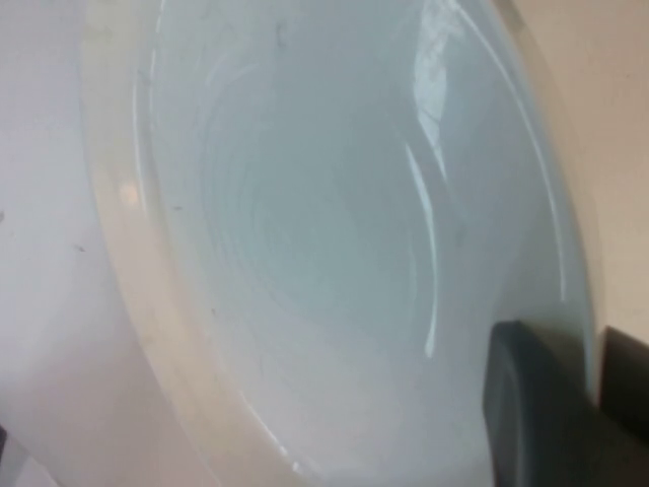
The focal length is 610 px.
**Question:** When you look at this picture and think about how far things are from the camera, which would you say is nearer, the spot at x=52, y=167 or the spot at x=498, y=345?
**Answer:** the spot at x=498, y=345

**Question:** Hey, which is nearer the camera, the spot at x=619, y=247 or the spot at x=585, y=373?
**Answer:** the spot at x=585, y=373

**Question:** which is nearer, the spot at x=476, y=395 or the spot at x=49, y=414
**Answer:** the spot at x=476, y=395

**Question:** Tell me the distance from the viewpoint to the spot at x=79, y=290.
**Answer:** 15.3 inches

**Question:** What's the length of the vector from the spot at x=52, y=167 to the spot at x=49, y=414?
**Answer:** 6.5 inches

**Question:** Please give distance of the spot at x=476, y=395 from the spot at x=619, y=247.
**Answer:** 4.2 inches

